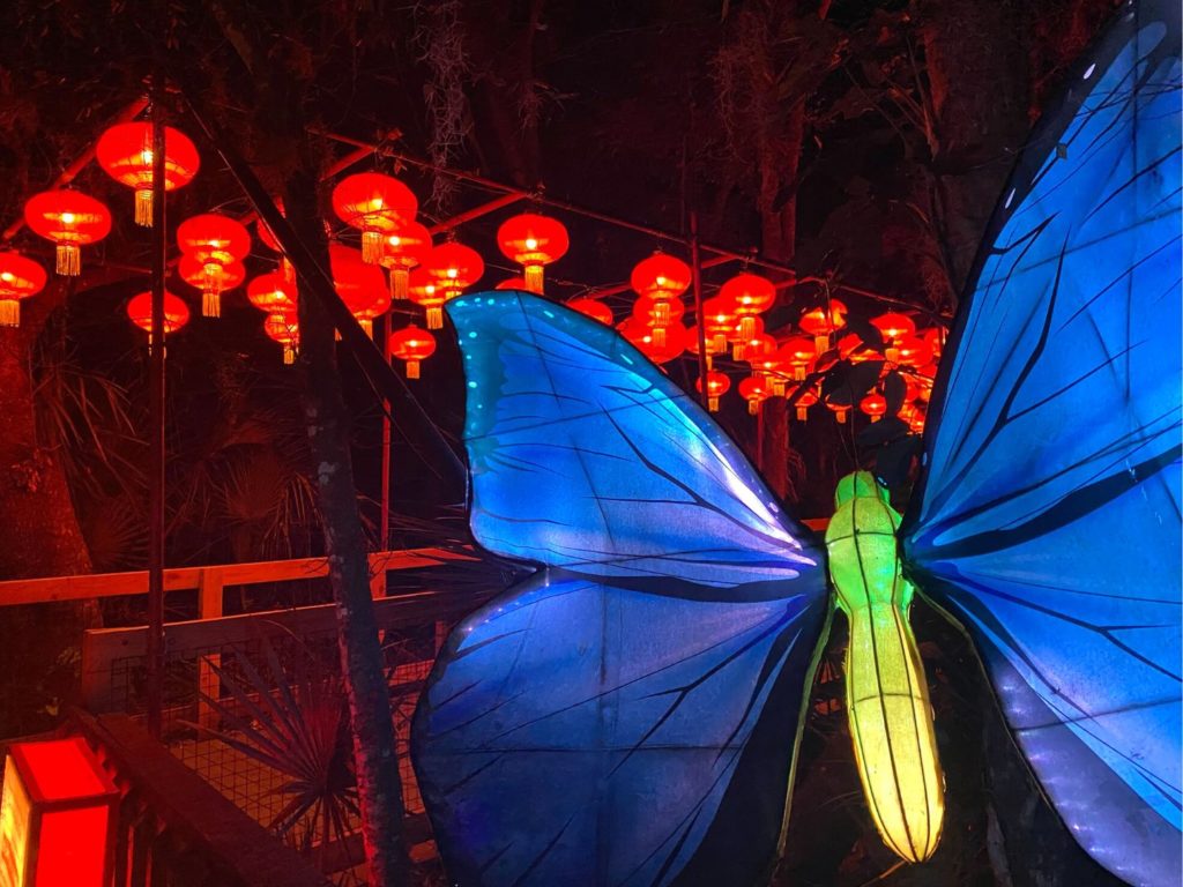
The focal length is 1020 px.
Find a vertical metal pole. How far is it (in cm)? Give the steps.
Location: (156, 409)
Edges: (156, 79), (156, 736)
Span in pixels = 736 - 79 = 657 px
Physical span ≈ 269.9 cm
Depth = focal length * physical span / span in pixels = 1020 * 269.9 / 657 = 419.0 cm
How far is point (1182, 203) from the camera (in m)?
1.861
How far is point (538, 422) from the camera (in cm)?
216.8
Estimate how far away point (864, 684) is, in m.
2.061
